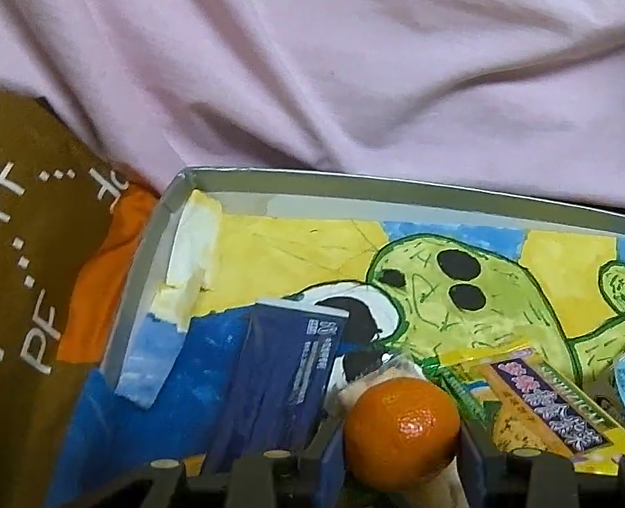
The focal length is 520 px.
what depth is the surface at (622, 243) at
29.4 centimeters
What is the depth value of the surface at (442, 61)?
28.2 centimeters
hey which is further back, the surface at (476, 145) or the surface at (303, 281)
the surface at (476, 145)
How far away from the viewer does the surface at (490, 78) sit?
29.6 centimeters
